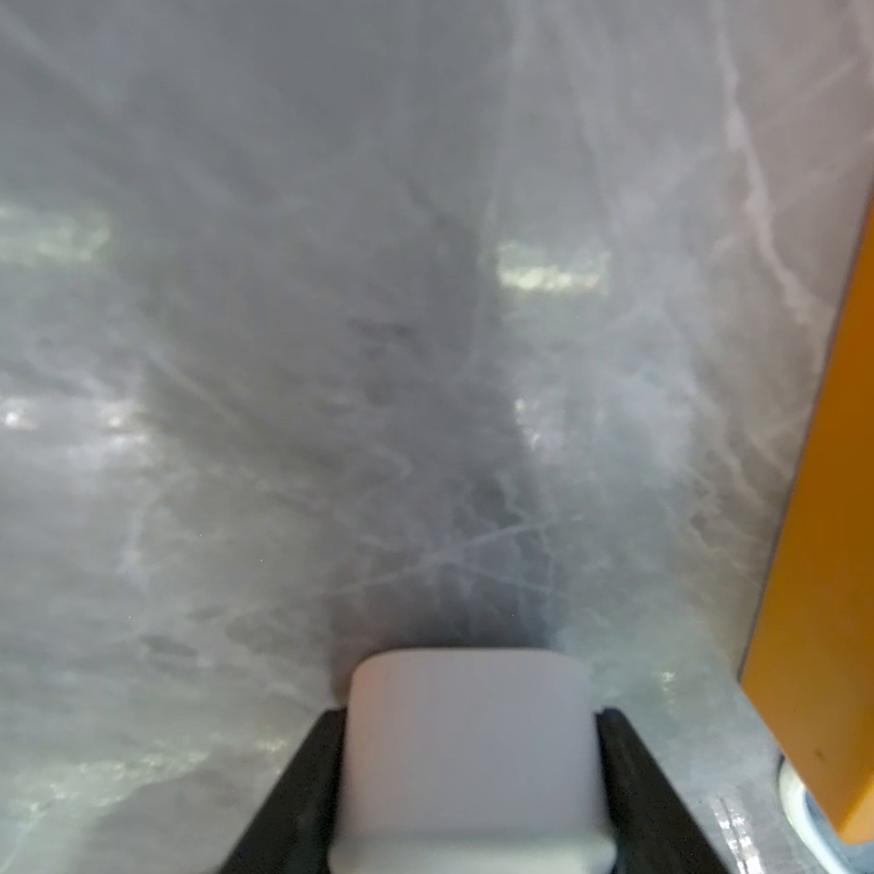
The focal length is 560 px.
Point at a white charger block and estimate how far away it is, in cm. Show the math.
Position in the image: (473, 838)
Opposite edges: (340, 789), (603, 789)
Span in the image = 603 - 340 = 263 px
Actual span ~ 3.6 cm
Distance from the camera = focal length * actual span / span in the image = 560 * 3.6 / 263 = 7.7 cm
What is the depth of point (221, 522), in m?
0.071
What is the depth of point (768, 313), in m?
0.073
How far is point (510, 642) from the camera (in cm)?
10.0
